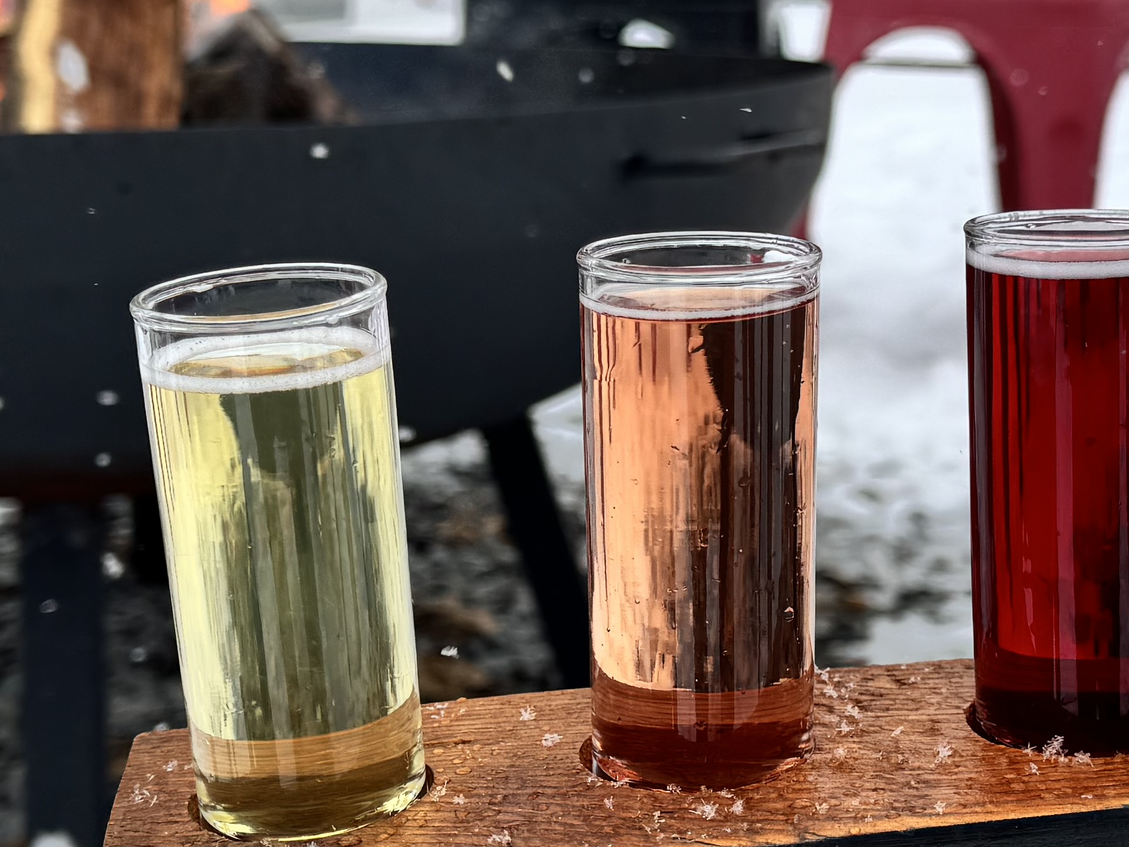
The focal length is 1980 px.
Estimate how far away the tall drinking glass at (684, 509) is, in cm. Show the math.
Opposite edges: (698, 231), (698, 784)
Real size ≈ 20.9 cm
Apparent size = 784 - 231 = 553 px
Distance from the camera = focal length × real size / apparent size = 1980 × 20.9 / 553 = 74.8 cm
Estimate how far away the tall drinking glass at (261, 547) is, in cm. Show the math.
Opposite edges: (253, 265), (329, 833)
Real size ≈ 21.2 cm
Apparent size = √((329 - 253)² + (833 - 265)²) = 573 px
Distance from the camera = focal length × real size / apparent size = 1980 × 21.2 / 573 = 73.3 cm
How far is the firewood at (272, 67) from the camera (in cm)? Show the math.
Opposite edges: (179, 110), (346, 110)
Real size ≈ 16.0 cm
Apparent size = 346 - 179 = 167 px
Distance from the camera = focal length × real size / apparent size = 1980 × 16.0 / 167 = 189.7 cm
